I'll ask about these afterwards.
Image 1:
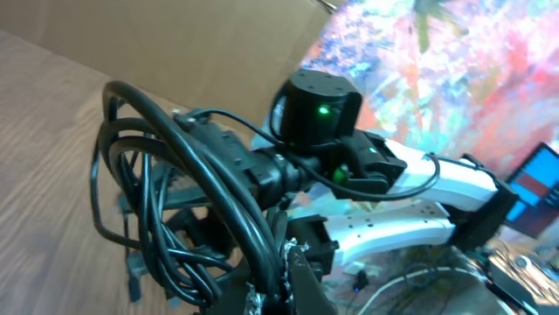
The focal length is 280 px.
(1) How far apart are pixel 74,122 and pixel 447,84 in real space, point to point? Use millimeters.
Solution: 1080
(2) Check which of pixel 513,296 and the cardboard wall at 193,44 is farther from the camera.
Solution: pixel 513,296
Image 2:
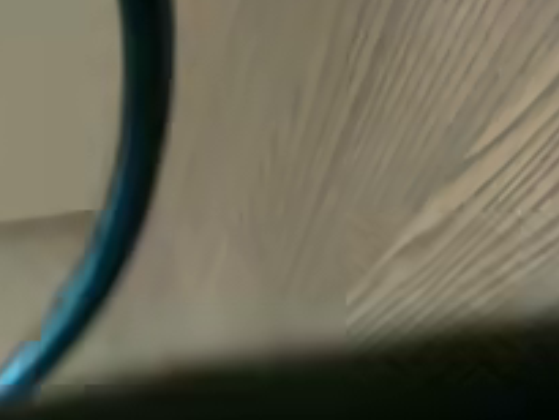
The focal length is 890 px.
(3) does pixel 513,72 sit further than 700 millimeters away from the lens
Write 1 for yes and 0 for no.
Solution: 0
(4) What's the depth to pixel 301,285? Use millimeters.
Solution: 566
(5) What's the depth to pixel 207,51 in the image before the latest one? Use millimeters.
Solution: 763
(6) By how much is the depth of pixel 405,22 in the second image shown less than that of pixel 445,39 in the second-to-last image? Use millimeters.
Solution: 455
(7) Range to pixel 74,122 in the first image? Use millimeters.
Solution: 555
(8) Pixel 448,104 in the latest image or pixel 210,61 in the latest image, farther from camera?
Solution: pixel 210,61 in the latest image
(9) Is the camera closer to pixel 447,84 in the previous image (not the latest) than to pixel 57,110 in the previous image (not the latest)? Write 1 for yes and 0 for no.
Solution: 0
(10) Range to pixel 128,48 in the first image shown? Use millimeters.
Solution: 725
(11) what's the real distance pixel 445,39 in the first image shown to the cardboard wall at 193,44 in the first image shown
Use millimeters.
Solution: 757
